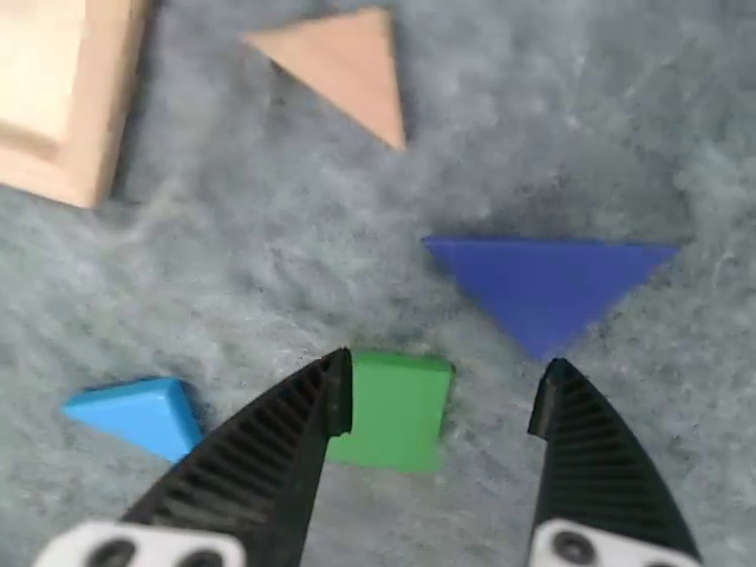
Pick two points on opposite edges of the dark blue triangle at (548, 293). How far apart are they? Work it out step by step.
Actual size ≈ 3.3 cm
Edge pixels: (546, 357), (551, 241)
Size in the image = √((551 − 546)² + (357 − 241)²) = 116 px
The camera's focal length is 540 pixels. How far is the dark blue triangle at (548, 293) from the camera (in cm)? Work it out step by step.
Depth = focal length × actual size ÷ size in the image = 540 × 3.3 ÷ 116 = 15.4 cm
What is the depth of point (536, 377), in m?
0.164
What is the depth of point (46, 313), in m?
0.157
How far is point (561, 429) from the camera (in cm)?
10.0
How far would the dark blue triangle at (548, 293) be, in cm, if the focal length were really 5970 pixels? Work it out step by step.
Depth = focal length × actual size ÷ size in the image = 5970 × 3.3 ÷ 116 = 169.8 cm
